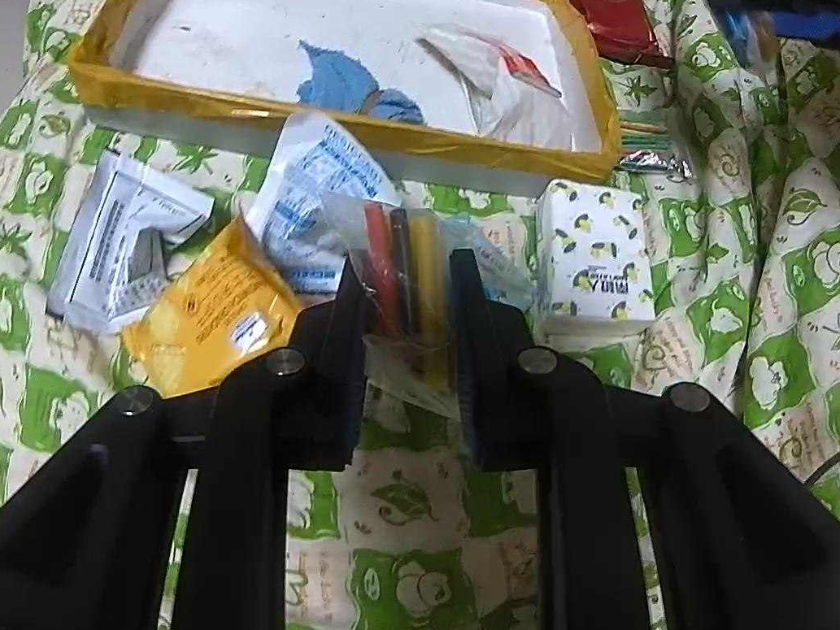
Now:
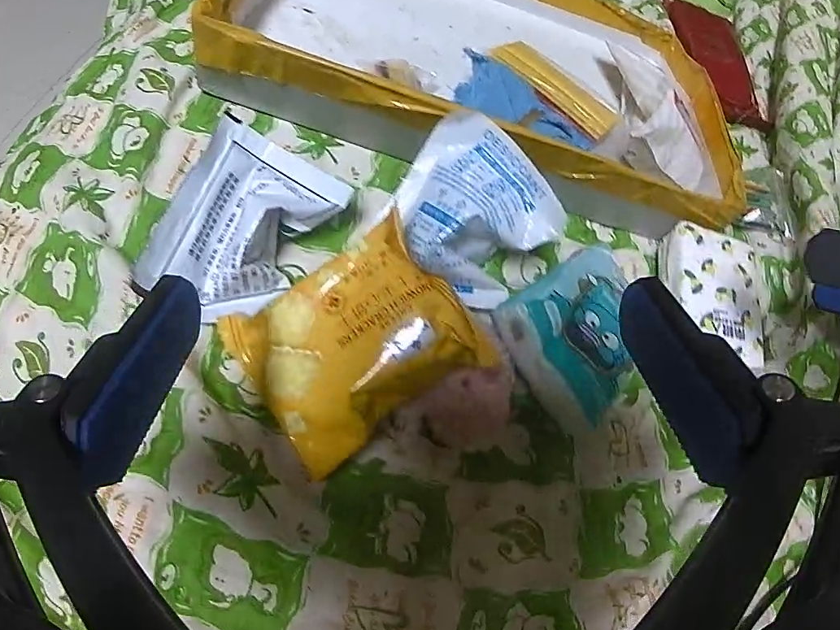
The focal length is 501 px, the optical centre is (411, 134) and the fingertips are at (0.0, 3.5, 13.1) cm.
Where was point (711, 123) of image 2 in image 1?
[590, 72]
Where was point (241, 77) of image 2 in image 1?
[118, 110]
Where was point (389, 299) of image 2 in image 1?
[229, 298]
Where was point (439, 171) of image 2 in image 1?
[289, 170]
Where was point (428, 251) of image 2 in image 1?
[282, 246]
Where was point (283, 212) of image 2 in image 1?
[157, 230]
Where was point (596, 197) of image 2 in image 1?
[458, 167]
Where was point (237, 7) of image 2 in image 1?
[115, 41]
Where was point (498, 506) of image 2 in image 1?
[377, 472]
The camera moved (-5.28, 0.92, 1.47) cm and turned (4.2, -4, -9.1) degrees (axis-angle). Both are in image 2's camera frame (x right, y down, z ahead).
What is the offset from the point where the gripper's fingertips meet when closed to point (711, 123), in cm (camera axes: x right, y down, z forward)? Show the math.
In image 1: (590, 72)
Lens distortion: too large to triangulate
Estimated depth: about 27.2 cm
Right of the camera: about 18.6 cm
Down from the camera: about -0.7 cm
Offset = (right, down, depth) - fingertips = (18.6, -0.7, 27.2) - (0.0, 3.5, 13.1) = (18.6, -4.2, 14.1) cm
Between the fingers? no
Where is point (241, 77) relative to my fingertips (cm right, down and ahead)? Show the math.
In image 1: (118, 110)
Lens distortion: too large to triangulate
Estimated depth: about 22.7 cm
Right of the camera: about -8.1 cm
Down from the camera: about -2.7 cm
Offset = (right, down, depth) - fingertips = (-8.1, -2.7, 22.7) - (0.0, 3.5, 13.1) = (-8.1, -6.2, 9.6) cm
Between the fingers? no
